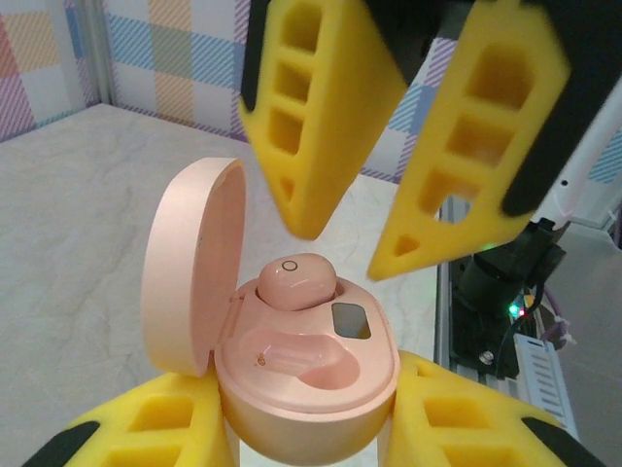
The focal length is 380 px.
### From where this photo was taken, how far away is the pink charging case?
The depth is 8.2 cm.

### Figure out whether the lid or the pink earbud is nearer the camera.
The lid, I think.

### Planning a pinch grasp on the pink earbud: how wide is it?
I'd say 1.4 cm.

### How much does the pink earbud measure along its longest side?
around 2.0 cm

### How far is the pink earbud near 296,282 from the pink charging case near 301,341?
They're about 1.6 cm apart.

